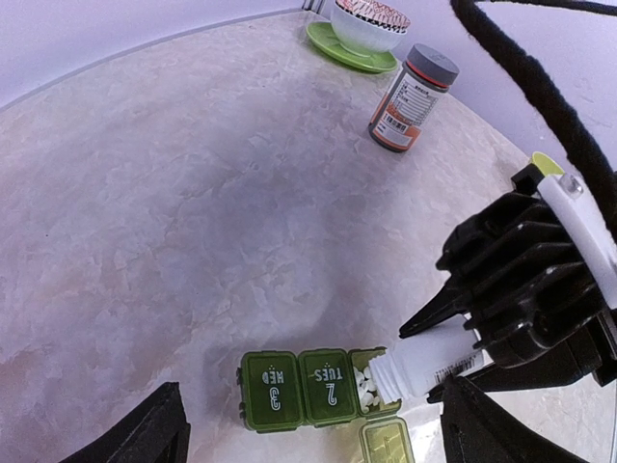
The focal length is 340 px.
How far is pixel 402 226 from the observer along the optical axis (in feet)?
0.939

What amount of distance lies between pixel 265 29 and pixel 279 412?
0.488 m

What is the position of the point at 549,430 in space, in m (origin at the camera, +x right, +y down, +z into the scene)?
(0.209, 0.173, 0.209)

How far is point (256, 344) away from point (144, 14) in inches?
15.86

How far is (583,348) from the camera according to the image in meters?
0.091

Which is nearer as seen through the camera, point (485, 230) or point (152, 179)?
point (485, 230)

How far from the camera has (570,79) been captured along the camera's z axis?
447 millimetres

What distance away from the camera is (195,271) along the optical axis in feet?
0.662

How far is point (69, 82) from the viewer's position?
25.8cm

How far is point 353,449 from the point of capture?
16.8cm

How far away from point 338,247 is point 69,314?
0.614 feet

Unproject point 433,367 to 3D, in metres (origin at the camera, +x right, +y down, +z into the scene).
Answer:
(0.059, 0.065, 0.146)

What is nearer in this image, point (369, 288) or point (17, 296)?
point (17, 296)

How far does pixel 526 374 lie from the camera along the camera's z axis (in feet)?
0.358

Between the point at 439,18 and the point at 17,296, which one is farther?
the point at 439,18

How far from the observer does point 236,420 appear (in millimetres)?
160

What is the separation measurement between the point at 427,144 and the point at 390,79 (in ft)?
0.478
